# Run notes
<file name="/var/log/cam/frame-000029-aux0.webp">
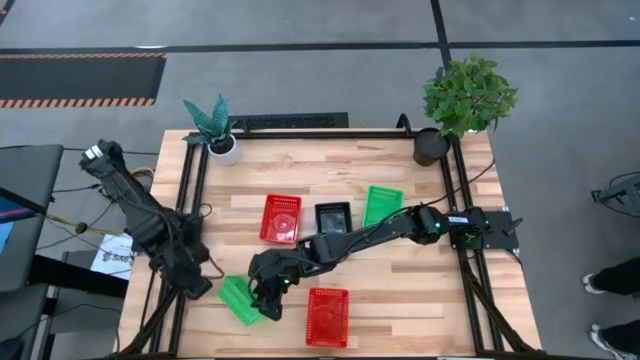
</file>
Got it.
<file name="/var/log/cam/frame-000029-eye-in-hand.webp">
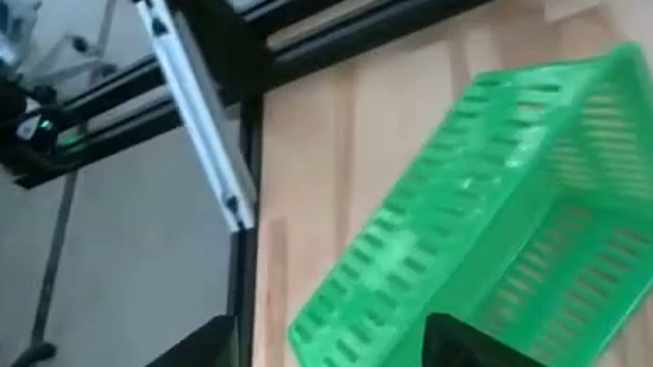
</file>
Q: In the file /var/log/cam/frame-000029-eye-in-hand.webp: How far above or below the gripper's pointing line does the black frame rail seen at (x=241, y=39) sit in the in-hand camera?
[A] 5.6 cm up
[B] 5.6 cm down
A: [A]
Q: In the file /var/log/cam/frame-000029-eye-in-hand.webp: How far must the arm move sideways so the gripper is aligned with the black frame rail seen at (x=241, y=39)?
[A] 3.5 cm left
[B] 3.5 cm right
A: [A]
